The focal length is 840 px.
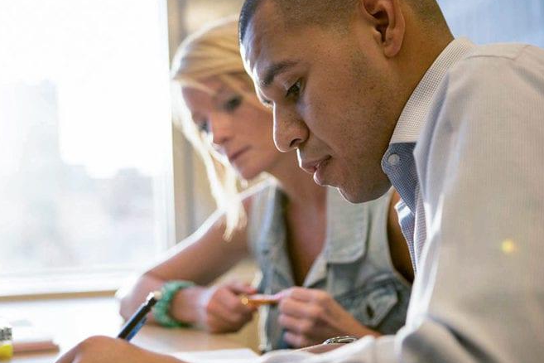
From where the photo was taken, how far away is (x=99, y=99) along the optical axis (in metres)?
2.76

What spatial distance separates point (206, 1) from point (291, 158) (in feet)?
2.79

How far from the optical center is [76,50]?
275 centimetres

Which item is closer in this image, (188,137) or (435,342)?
(435,342)

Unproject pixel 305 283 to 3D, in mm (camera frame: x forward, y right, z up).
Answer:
(1804, 71, -219)

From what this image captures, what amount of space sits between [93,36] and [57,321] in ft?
3.49

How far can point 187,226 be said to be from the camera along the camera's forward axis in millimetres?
2640

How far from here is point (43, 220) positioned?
2.76 meters

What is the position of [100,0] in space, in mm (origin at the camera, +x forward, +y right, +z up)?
(2745, -565, 596)

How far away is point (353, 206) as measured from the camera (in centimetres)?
180

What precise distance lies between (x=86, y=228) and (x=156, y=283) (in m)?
0.82

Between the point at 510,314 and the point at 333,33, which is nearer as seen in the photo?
the point at 510,314

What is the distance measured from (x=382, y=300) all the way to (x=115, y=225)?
1.36 metres

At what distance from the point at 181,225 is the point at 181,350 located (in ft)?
3.61

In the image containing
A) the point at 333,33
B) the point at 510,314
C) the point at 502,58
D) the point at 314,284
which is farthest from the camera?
the point at 314,284

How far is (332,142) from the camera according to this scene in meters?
0.93

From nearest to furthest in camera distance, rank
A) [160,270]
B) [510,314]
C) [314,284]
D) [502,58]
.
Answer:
[510,314]
[502,58]
[314,284]
[160,270]

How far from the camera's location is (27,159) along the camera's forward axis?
275 cm

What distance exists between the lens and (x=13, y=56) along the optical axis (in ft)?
8.93

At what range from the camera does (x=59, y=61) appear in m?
2.74

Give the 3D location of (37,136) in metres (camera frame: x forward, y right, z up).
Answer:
(2.75, -0.77, 0.15)

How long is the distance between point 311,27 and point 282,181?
113 cm

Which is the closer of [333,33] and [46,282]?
[333,33]
